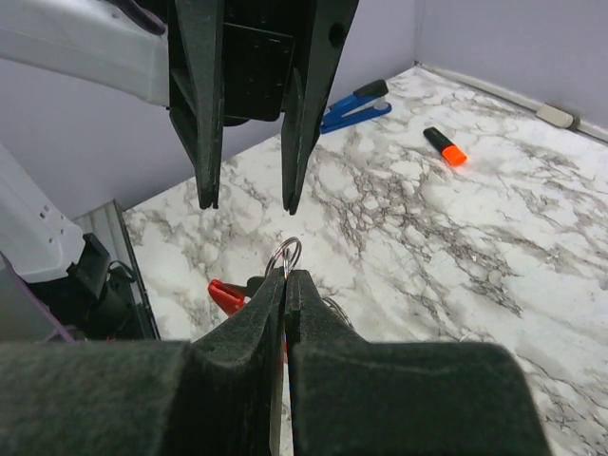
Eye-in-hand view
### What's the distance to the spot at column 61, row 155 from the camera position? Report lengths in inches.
25.0 inches

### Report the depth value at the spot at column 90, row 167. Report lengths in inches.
26.4 inches

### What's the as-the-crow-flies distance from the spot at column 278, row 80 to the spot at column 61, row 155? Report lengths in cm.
59.5 centimeters

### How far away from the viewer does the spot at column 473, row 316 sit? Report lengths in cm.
42.9 centimeters

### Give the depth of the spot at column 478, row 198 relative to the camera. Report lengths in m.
0.547 meters

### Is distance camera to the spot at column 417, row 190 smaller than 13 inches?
No

